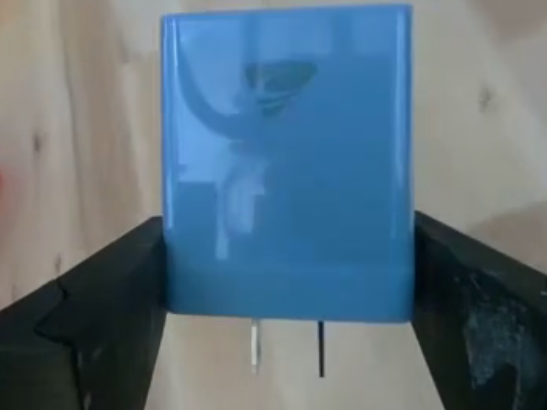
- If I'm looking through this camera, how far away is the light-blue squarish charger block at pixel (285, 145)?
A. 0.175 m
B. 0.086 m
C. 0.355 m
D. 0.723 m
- B.
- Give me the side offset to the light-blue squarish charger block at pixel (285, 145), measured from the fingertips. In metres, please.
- left: 0.003 m
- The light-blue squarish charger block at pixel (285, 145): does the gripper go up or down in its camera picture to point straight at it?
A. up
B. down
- A.
